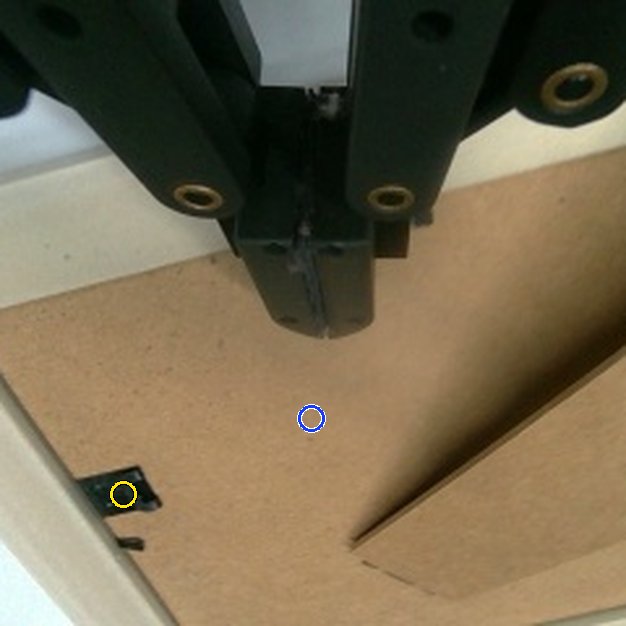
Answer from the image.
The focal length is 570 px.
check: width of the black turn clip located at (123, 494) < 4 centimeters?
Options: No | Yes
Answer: Yes
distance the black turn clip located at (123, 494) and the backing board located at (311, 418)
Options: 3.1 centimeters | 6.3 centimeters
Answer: 6.3 centimeters
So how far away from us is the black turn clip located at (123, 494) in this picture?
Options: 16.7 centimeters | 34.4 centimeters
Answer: 16.7 centimeters
